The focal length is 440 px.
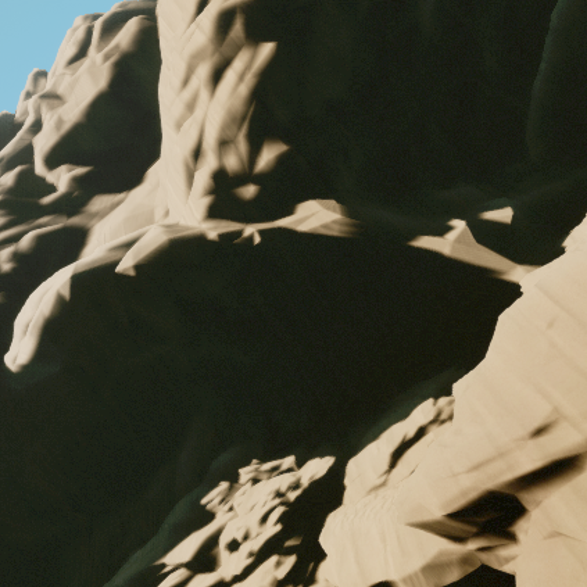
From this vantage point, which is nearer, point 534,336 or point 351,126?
point 534,336

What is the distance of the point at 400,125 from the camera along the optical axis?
23.5 m

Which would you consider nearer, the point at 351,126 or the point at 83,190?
the point at 351,126

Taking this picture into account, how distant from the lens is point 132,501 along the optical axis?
20.3 meters

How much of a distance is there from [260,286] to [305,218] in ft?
11.9

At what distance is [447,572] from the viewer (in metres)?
8.94

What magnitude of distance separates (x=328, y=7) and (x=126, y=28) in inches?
934

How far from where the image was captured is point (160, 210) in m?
29.5

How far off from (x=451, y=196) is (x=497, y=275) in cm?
516

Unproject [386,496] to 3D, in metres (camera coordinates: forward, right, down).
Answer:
(12.64, 2.77, 6.05)

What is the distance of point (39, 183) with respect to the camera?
40689mm

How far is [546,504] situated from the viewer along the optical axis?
26.0ft

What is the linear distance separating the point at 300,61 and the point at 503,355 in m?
18.3

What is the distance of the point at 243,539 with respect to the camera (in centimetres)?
1399

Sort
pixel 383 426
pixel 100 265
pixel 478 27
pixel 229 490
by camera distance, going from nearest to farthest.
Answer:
pixel 383 426
pixel 229 490
pixel 100 265
pixel 478 27

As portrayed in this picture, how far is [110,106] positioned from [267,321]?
94.1 ft

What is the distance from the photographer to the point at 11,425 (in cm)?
2277

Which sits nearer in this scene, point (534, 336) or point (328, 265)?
point (534, 336)

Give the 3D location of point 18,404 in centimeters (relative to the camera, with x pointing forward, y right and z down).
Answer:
(2324, -1444, 592)

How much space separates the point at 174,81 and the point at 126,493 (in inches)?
856

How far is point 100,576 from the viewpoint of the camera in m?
18.4

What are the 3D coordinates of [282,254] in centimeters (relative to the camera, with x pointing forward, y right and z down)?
(2022, -48, -166)

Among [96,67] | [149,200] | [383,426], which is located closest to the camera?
[383,426]
